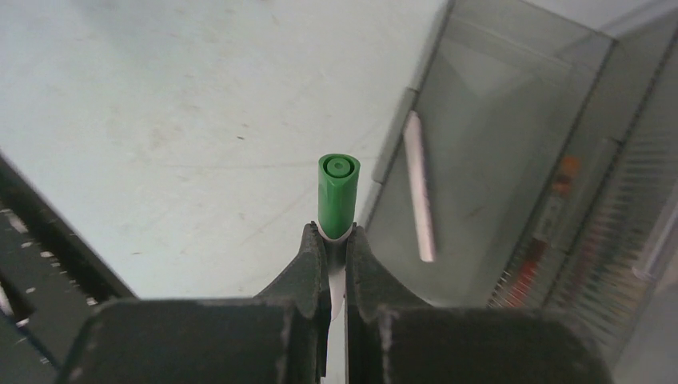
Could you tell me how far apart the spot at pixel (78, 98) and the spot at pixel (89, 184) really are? In the real scene, the spot at pixel (78, 98) and the spot at pixel (89, 184) are separated by 0.071 meters, point to point.
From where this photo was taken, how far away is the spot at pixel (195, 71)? By my estimate, the spot at pixel (195, 71) is 0.283 meters from the camera.
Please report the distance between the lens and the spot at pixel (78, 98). In camera coordinates, the spot at pixel (78, 98) has a depth of 0.281 meters.
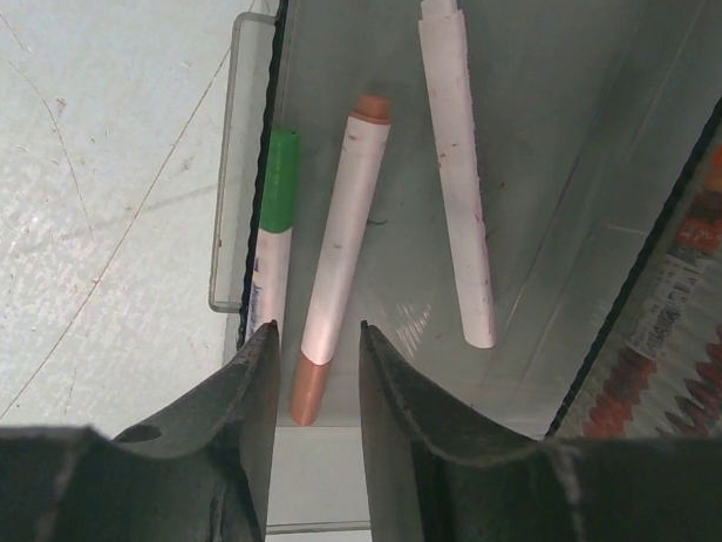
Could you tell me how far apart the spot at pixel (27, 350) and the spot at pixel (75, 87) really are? In the real scene, the spot at pixel (27, 350) and the spot at pixel (75, 87) are separated by 0.094 meters, point to point.
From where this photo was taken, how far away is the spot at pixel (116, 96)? By my estimate, the spot at pixel (116, 96) is 0.144 meters from the camera.
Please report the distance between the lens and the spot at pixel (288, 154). In camera coordinates, the spot at pixel (288, 154) has a depth of 0.152 meters.
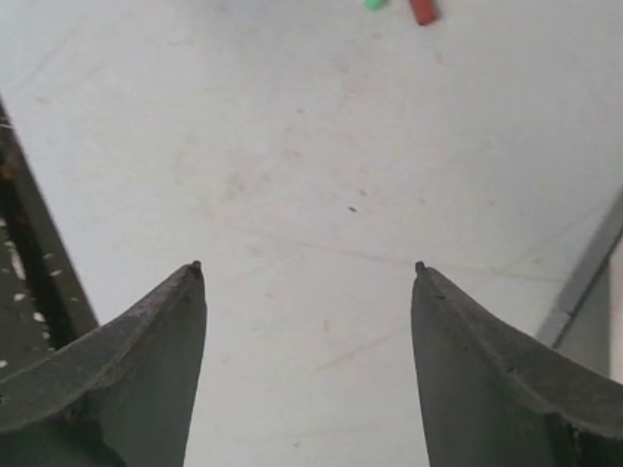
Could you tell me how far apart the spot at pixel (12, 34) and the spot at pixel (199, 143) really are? In the real scene, the spot at pixel (12, 34) and the spot at pixel (199, 143) are separated by 0.147 meters, point to point.
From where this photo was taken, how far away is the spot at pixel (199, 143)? By my estimate, the spot at pixel (199, 143) is 0.374 meters from the camera.
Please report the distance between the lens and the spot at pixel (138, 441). In camera coordinates, the spot at pixel (138, 441) has a depth of 0.094 meters.
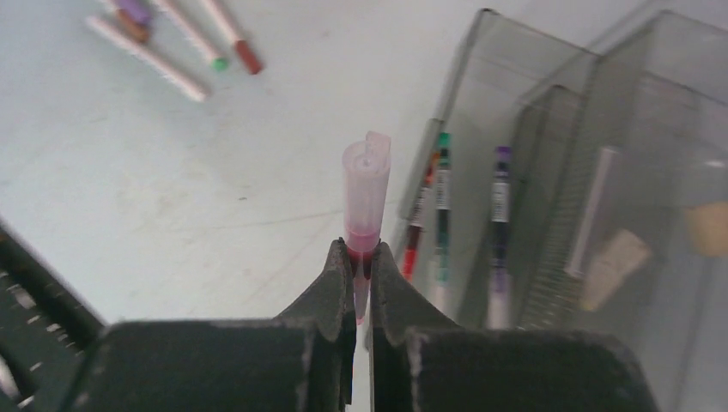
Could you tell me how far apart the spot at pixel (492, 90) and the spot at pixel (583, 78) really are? In the real scene, the spot at pixel (492, 90) and the spot at pixel (583, 78) are separated by 0.106 meters, point to point.
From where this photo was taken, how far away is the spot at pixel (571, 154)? By my estimate, the spot at pixel (571, 154) is 0.241 meters from the camera.
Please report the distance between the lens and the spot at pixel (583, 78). In camera coordinates, the spot at pixel (583, 78) has a depth of 0.258 meters.
